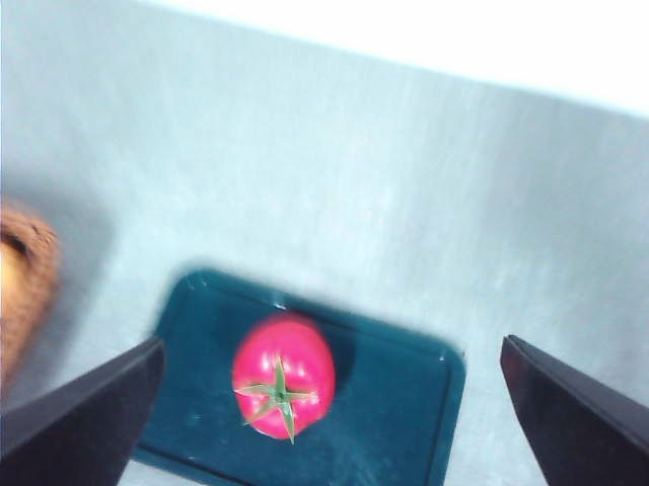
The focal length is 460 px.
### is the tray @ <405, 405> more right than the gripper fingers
Yes

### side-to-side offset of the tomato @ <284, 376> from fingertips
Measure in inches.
1.4 inches left

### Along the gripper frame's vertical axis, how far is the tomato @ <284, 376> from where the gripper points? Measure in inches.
5.3 inches down

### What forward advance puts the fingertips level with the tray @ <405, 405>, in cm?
20.0 centimetres

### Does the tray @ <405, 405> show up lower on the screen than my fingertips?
Yes

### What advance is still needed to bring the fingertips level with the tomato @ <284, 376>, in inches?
6.4 inches

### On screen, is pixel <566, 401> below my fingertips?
Yes

